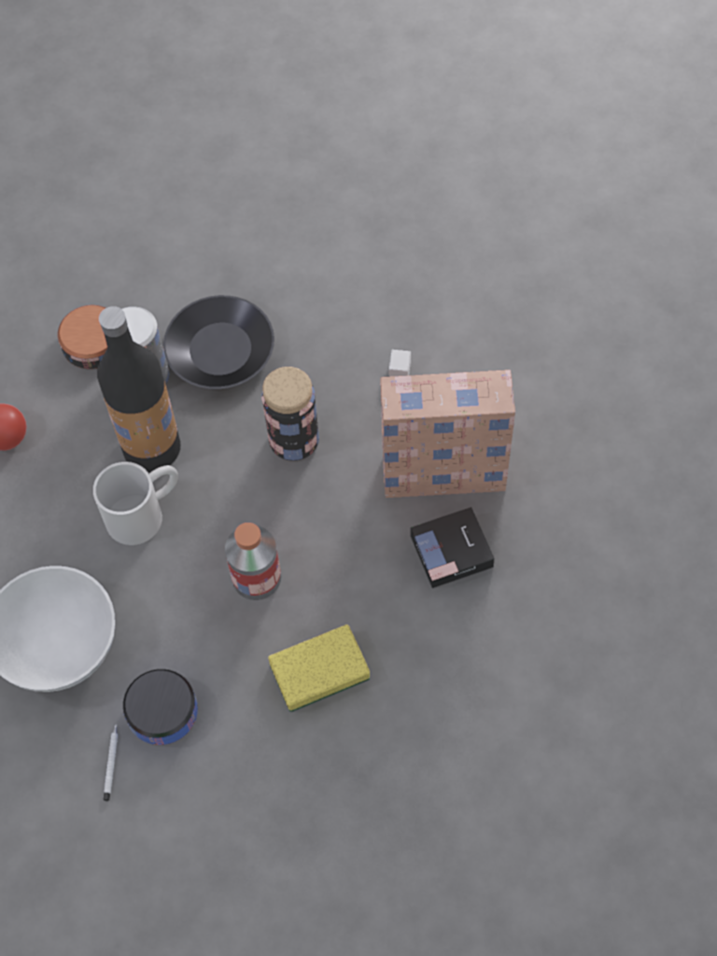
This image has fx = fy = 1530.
- Estimate the distance from the camera to the bottle @ column 253, row 561.
A) 5.9 feet
B) 11.3 feet
C) 3.1 feet
D) 1.6 feet
- A)
- How far into the scene is the sponge @ column 318, row 667, counting from the camera?
A) 5.9 feet
B) 11.9 feet
- A)
- More than 10 feet between the camera and the can @ column 160, row 707?
A) Yes
B) No
- B)
- How far back from the lens is the block @ column 400, row 363?
A) 3.8 feet
B) 6.6 feet
C) 2.2 feet
- B)
- At what distance from the camera does pixel column 242, row 316 appear?
A) 3.2 feet
B) 6.8 feet
- B)
- Taking depth into account, what's the distance between pixel column 33, row 625 and the can @ column 160, row 707?
A) 0.7 feet
B) 0.4 feet
C) 0.2 feet
- A)
